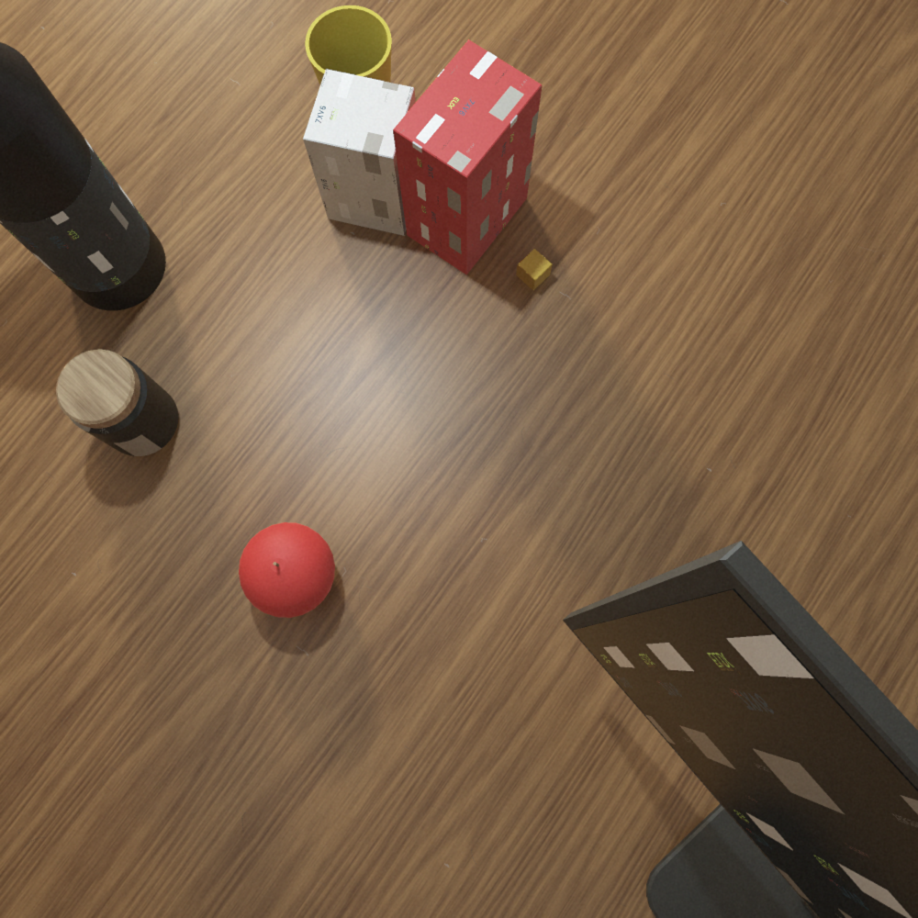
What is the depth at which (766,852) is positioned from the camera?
0.521 metres

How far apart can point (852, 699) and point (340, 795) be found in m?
0.518

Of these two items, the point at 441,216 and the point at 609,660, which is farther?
the point at 441,216

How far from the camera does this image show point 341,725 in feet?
2.169

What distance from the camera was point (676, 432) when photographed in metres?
0.715

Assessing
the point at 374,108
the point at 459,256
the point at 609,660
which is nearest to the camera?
the point at 609,660

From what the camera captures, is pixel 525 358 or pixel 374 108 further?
pixel 525 358

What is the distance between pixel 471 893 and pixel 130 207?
605 millimetres

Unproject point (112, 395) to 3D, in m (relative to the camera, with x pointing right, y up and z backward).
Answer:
(-0.259, 0.048, -0.623)

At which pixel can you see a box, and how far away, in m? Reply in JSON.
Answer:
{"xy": [466, 155], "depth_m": 0.601}

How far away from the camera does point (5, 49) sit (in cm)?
52.1

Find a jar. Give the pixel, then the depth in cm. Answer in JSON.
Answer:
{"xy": [117, 402], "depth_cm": 62.1}

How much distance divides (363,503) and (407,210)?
0.253m

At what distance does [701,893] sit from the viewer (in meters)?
0.622

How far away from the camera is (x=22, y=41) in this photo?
0.811m

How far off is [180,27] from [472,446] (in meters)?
0.508

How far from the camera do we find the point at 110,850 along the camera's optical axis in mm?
641

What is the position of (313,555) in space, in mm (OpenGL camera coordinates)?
(-110, -74, -633)

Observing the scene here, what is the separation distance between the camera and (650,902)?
62.2 centimetres
